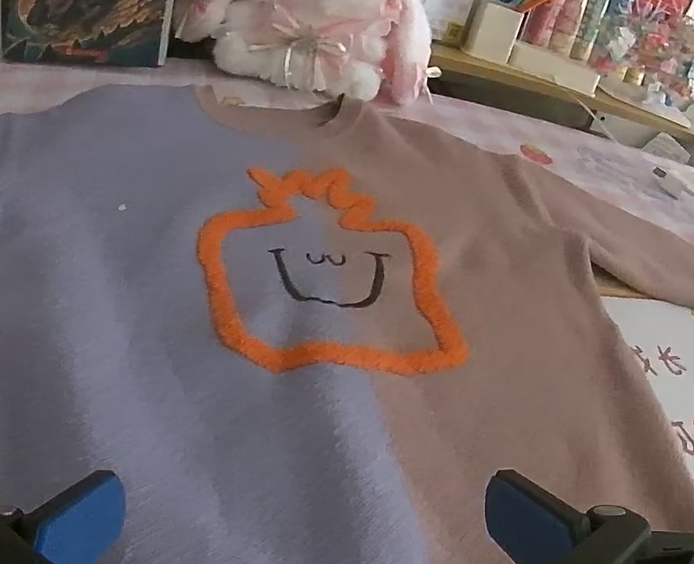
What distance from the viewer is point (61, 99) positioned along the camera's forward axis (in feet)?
1.436

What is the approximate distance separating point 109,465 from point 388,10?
450 mm

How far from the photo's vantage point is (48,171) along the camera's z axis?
0.320m

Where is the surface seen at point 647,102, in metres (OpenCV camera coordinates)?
(0.432, -0.263, 0.742)

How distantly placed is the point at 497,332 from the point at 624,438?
0.094 m

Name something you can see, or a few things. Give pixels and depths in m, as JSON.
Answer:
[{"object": "plush rabbit", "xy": [314, 15], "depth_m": 0.489}, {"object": "sweater", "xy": [179, 316], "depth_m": 0.273}]

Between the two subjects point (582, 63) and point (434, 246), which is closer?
point (434, 246)

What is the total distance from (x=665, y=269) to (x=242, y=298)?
361 mm

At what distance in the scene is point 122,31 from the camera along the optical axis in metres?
0.475

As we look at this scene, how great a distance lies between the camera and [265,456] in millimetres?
225

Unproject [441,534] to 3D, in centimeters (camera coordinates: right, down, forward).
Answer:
(4.0, 10.1, 22.1)

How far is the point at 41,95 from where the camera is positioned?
43.6 cm

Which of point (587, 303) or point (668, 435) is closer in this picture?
point (668, 435)

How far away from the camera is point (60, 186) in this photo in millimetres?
316

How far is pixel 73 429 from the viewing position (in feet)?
0.675

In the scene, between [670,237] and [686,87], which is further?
[686,87]

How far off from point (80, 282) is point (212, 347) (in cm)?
7.7

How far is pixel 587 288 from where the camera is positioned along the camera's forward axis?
380 millimetres
